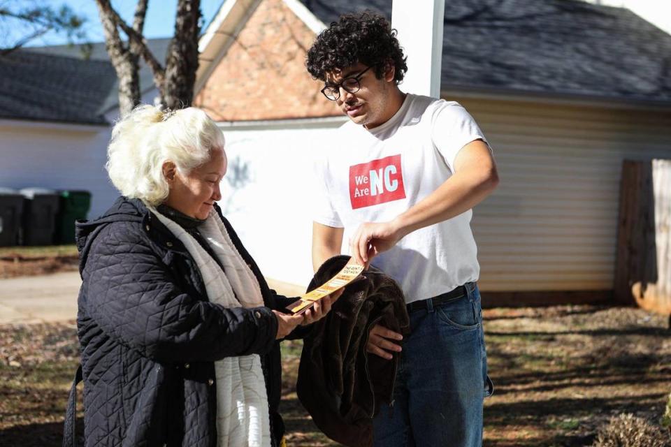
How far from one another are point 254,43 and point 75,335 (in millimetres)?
6318

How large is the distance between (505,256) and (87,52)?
745cm

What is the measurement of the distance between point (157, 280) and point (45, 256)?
1365cm

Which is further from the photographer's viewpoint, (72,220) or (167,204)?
(72,220)

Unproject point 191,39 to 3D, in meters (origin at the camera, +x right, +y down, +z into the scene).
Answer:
(-1.28, -1.64, 6.89)

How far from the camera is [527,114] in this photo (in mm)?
10242

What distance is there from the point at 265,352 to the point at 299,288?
899cm

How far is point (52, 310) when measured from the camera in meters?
9.31

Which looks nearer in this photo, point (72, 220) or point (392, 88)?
point (392, 88)

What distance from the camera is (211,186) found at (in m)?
2.33

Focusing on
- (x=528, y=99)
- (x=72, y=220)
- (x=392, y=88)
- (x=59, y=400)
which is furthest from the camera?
(x=72, y=220)

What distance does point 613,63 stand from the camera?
1154 centimetres

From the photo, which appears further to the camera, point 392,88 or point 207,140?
point 392,88

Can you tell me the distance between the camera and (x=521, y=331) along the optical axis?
8766mm

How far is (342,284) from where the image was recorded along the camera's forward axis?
2.39 meters

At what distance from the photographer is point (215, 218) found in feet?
8.16

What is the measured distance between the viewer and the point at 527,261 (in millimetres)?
10609

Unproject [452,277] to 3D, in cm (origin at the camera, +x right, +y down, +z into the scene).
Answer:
(40, 19, 264)

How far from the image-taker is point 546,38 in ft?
39.2

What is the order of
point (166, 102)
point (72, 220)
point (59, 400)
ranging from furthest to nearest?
point (72, 220), point (166, 102), point (59, 400)

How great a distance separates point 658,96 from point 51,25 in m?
8.35

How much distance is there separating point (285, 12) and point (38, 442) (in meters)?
8.21

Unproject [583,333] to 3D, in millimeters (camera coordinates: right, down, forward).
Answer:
(2829, 1253, 8789)
